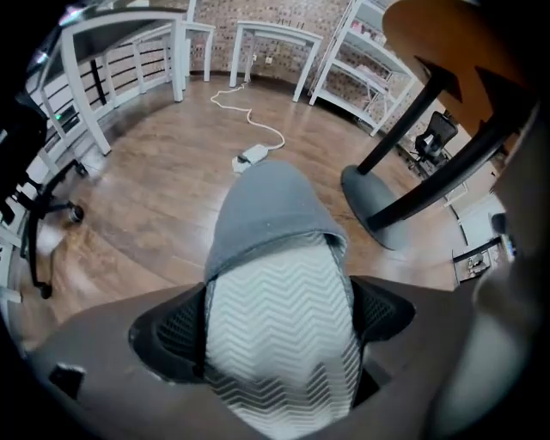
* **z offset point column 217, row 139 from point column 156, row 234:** 26.7 centimeters
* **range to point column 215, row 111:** 75.4 centimeters
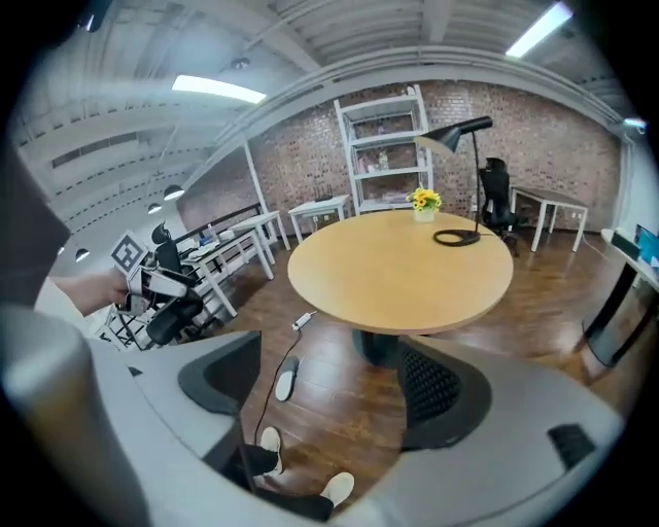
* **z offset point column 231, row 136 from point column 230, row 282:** 40.1 centimeters
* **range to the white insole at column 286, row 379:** 98.5 centimeters
